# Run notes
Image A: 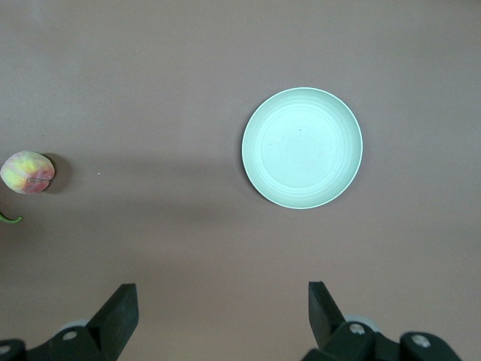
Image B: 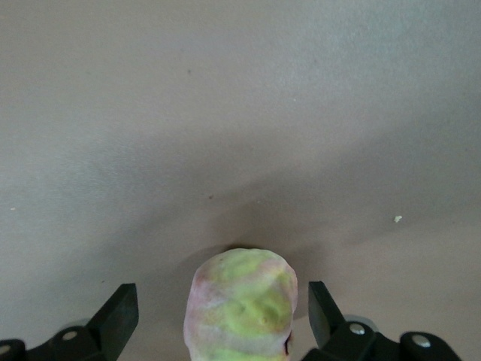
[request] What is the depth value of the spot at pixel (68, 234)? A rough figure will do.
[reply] approx. 21 cm
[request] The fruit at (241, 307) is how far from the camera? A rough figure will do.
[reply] approx. 15 cm
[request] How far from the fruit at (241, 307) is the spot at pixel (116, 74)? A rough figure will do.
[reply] approx. 16 cm
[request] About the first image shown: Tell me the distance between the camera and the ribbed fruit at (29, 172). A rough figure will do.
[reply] approx. 51 cm
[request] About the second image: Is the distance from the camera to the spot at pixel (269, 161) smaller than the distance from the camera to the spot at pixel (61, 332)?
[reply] no
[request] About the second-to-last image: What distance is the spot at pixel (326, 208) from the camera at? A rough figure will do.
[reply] approx. 58 cm
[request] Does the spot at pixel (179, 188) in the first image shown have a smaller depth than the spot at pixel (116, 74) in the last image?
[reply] no
